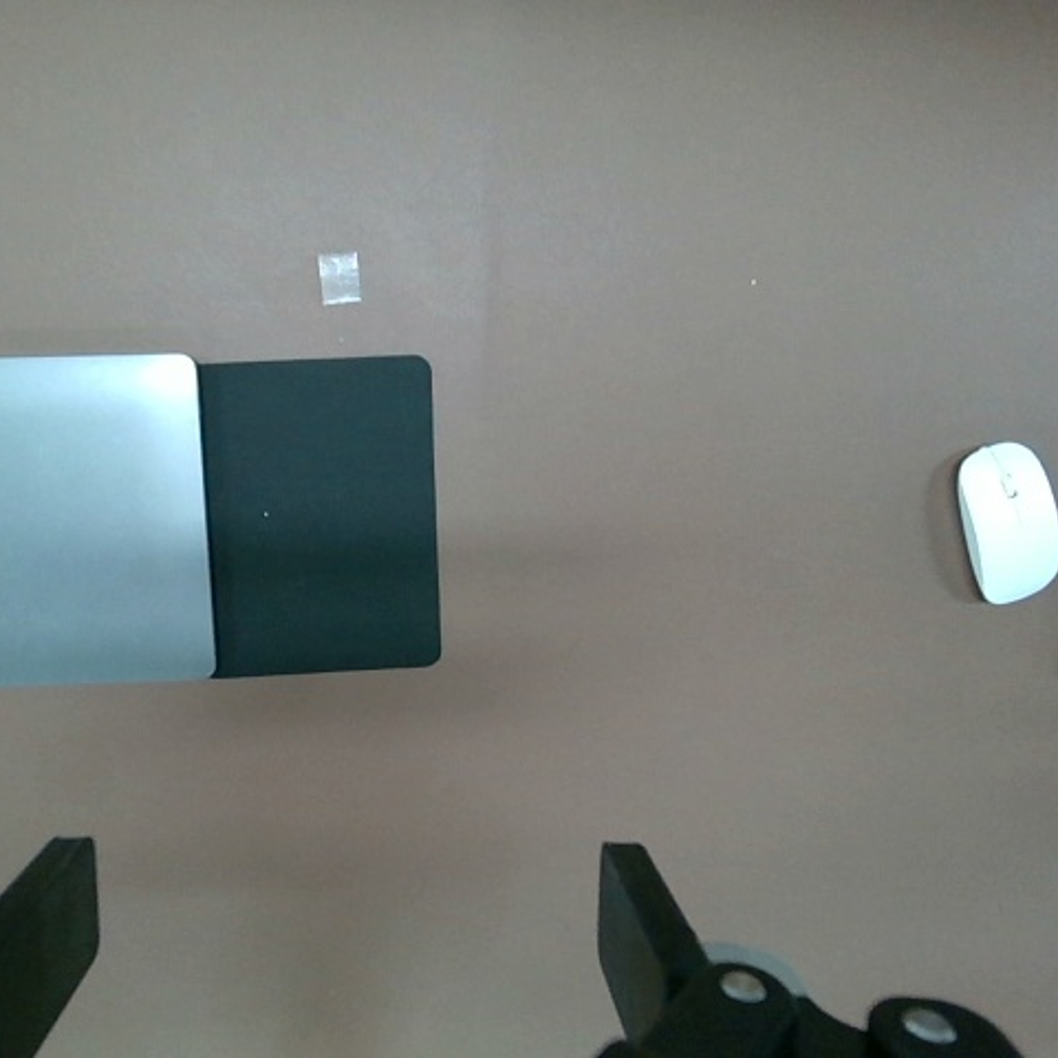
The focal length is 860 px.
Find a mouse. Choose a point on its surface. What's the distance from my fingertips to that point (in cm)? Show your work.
Where the fingertips would meet: pixel (350, 861), depth ≈ 16.4 cm
Mouse: pixel (1010, 519), depth ≈ 57.0 cm
Forward = object depth - fingertip depth = 57.0 - 16.4 = 40.6 cm
Right of the fingertips ≈ 41.9 cm
Down from the fingertips ≈ -7.5 cm
Straight-line distance = √(forward² + right² + down²) = √(40.6² + 41.9² + (-7.5)²) = 58.8 cm
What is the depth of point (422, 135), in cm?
52.0
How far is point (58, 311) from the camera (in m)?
0.53
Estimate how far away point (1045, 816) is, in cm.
63.4
